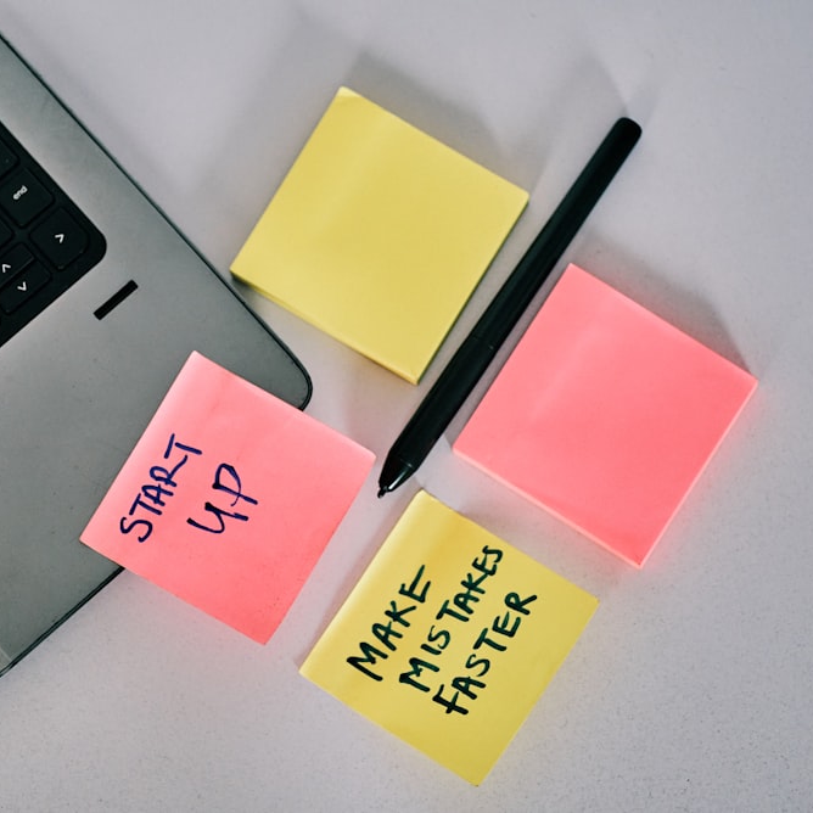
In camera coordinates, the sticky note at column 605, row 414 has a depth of 48.1 cm.
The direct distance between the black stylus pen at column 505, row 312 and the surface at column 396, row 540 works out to 8.9 cm.
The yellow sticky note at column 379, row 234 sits 48.7 cm from the camera.
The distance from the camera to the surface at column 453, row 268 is 48.4 cm.
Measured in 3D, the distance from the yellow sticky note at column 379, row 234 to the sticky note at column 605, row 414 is 10.1 cm.
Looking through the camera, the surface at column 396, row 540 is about 48.6 cm away.
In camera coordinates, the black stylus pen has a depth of 48.3 cm.
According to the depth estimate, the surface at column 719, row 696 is 48.0 cm from the camera.
